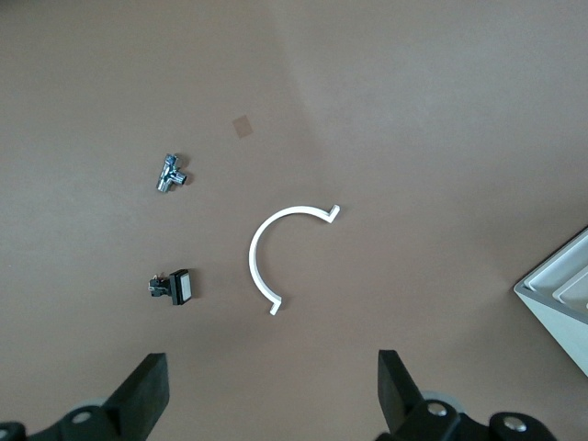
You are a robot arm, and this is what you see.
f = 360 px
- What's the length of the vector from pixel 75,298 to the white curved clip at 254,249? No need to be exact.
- About 12 inches apart.
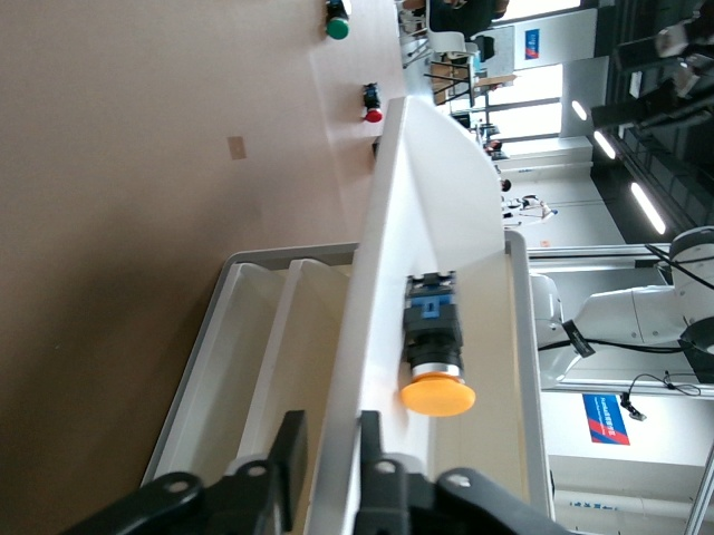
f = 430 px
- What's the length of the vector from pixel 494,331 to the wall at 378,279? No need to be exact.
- About 7 inches apart.
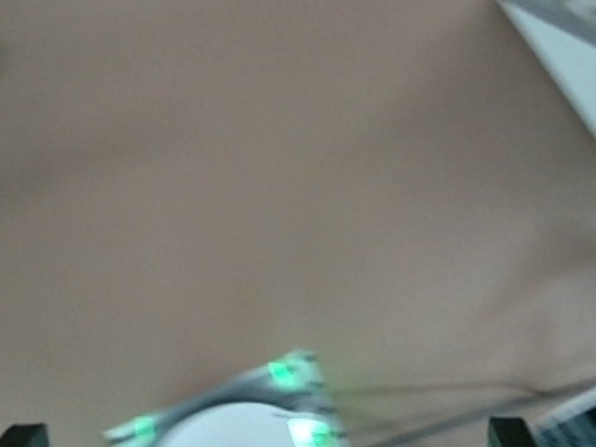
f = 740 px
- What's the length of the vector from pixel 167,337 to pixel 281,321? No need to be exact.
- About 4 inches apart.
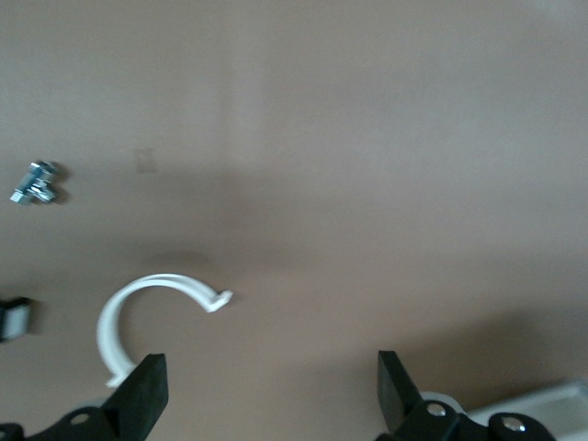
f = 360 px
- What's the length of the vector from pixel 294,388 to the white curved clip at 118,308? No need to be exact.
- About 10 inches apart.
